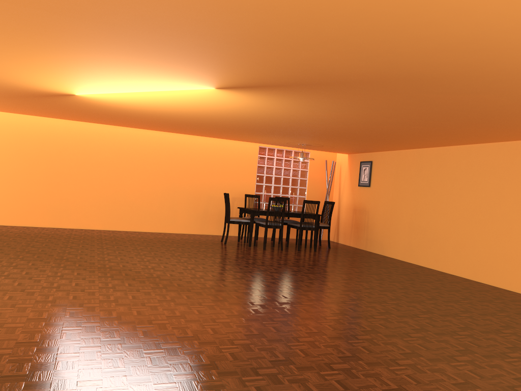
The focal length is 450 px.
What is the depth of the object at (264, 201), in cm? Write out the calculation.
Edge pixels: (265, 193), (264, 209)
Physical size ≈ 25.7 cm
Size in the image = √((265 - 264)² + (209 - 193)²) = 16 px
Distance = focal length · physical size / size in the image = 450 · 25.7 / 16 = 722.8 cm
